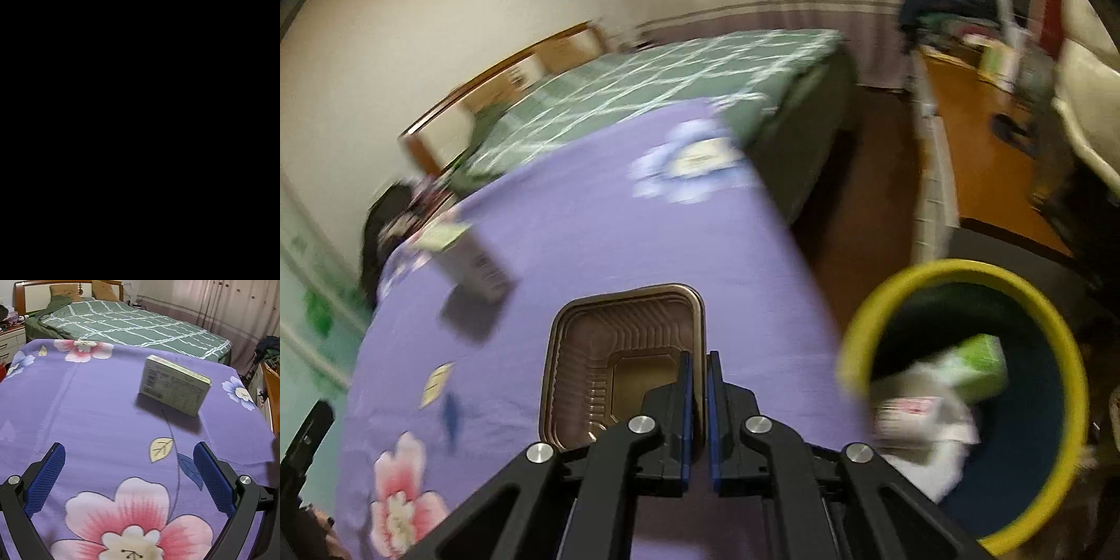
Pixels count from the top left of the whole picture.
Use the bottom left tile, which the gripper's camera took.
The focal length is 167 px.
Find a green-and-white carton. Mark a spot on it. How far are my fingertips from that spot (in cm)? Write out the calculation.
Where the fingertips would meet: at (127, 443), depth ≈ 13.1 cm
Green-and-white carton: at (173, 385), depth ≈ 27.4 cm
Ahead = object depth − fingertip depth = 27.4 − 13.1 = 14.3 cm
Right of the fingertips ≈ 7.8 cm
Down from the fingertips ≈ -5.9 cm
Straight-line distance = √(ahead² + right² + down²) = √(14.3² + 7.8² + (-5.9)²) = 17.3 cm
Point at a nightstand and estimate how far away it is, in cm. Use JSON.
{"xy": [1, 348], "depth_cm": 130.4}
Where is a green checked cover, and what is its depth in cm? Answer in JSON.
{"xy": [129, 327], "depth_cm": 138.3}
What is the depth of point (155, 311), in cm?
299.5
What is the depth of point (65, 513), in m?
0.136
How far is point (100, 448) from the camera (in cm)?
21.0
